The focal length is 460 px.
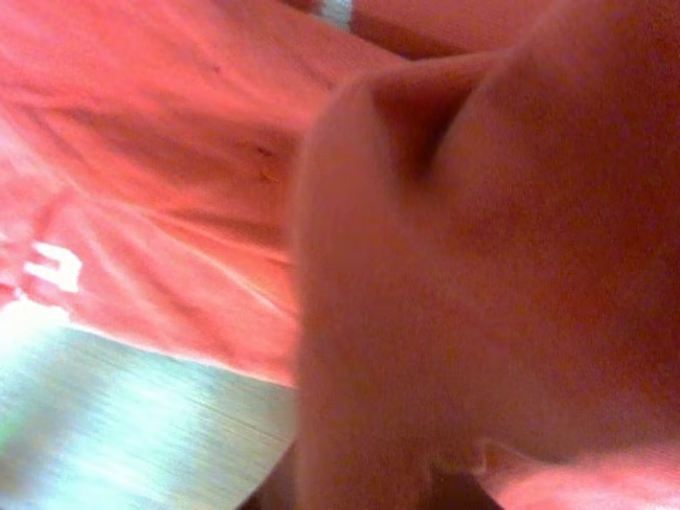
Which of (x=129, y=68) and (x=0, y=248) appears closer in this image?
(x=129, y=68)

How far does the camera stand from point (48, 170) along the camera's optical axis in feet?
0.552

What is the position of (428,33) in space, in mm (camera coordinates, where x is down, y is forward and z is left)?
(-55, 112, -22)

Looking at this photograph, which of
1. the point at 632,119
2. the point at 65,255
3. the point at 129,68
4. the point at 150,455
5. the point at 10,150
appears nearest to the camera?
the point at 632,119

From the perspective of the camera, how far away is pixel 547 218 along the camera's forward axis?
11.9cm

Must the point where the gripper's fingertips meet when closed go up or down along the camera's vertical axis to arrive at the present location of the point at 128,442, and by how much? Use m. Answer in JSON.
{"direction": "down", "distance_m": 0.067}

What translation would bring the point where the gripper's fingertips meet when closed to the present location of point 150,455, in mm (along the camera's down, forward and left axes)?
(74, 160, 108)

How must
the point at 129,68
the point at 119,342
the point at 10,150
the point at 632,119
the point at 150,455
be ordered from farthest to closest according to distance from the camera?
the point at 150,455 → the point at 119,342 → the point at 10,150 → the point at 129,68 → the point at 632,119

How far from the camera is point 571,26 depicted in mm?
99

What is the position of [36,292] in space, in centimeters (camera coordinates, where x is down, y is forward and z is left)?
(1.6, 20.9, 13.3)

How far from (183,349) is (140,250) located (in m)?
0.047

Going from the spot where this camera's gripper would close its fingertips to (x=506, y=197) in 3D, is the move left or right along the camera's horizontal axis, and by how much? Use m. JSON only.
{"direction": "right", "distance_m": 0.039}

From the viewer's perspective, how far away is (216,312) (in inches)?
7.34

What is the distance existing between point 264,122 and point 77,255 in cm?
11.0

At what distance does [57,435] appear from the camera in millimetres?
276

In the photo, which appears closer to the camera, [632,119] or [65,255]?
[632,119]

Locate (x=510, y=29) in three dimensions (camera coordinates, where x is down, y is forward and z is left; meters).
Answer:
(-0.054, 0.106, -0.041)

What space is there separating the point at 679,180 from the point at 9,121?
0.201 meters

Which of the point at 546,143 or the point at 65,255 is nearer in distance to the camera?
the point at 546,143

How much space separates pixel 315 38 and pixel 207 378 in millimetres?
150

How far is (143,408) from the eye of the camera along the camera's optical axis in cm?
23.5

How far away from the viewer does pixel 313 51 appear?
0.122 meters

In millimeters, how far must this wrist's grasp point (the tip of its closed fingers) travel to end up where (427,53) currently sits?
89

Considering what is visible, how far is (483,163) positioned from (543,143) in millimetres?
15

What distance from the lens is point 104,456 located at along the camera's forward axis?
27.1 cm

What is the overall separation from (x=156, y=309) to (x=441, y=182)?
0.133 meters

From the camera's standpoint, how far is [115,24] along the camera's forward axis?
13.2 centimetres
